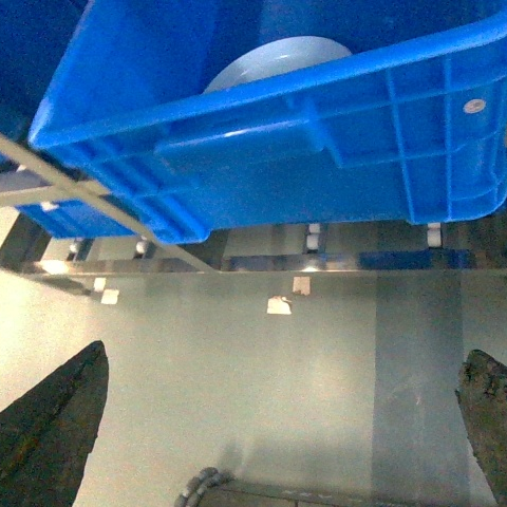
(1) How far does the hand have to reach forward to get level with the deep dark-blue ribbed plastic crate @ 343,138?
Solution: Approximately 7.2 in.
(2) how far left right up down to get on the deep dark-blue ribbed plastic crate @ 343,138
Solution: Correction is 1.9 in right and 0.3 in up.
